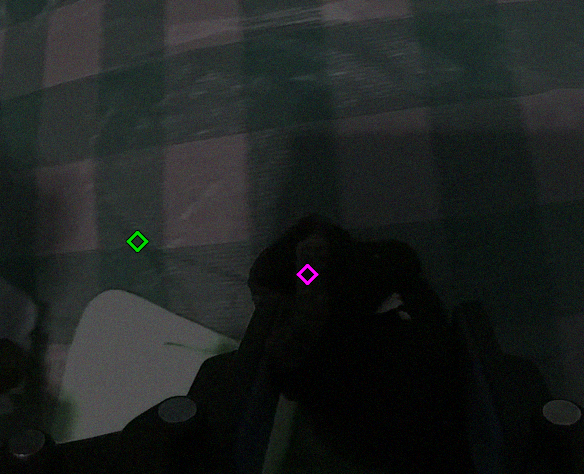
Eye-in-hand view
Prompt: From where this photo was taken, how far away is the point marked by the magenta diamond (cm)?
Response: 11.3

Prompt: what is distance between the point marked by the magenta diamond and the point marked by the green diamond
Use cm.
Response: 8.2

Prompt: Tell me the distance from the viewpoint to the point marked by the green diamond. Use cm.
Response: 17.1

